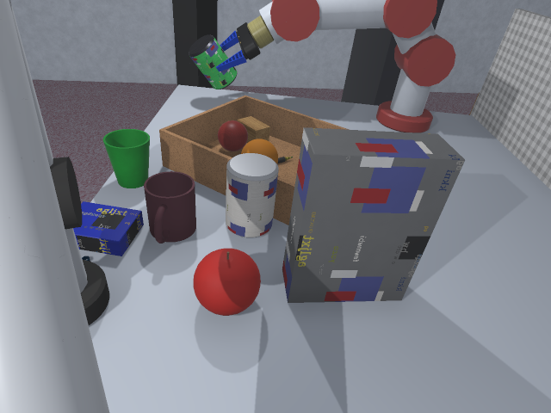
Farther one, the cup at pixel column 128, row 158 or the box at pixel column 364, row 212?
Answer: The cup.
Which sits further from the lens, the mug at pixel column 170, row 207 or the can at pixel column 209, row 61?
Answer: The can.
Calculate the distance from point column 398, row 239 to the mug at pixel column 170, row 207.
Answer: 29.6 cm.
